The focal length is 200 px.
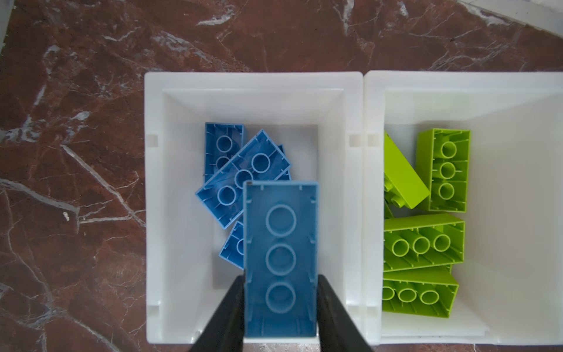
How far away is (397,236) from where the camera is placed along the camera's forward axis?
5.92 inches

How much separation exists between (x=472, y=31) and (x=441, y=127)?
9.5cm

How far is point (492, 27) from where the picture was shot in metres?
0.185

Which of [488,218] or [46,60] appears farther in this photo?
[46,60]

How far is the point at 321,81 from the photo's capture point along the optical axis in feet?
0.352

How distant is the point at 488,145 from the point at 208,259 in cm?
24.0

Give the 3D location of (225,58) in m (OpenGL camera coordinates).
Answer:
(-0.051, 0.102, -0.185)

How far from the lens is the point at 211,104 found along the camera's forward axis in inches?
4.98

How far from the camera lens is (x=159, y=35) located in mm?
185

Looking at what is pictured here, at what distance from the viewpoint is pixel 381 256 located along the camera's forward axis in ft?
0.357

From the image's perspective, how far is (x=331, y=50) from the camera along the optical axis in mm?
185

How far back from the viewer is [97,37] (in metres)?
0.185

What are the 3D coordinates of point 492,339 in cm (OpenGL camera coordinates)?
(15.4, -11.1, -14.3)

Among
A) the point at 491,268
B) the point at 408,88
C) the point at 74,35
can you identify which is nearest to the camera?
the point at 408,88

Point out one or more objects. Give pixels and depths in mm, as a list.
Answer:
- held blue brick (280, 228): 84 mm
- blue bin (156, 213): 110 mm
- green bin (373, 213): 109 mm

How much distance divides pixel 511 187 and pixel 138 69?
312mm

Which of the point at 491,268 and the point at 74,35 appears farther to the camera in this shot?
the point at 74,35

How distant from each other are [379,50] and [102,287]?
0.338 m
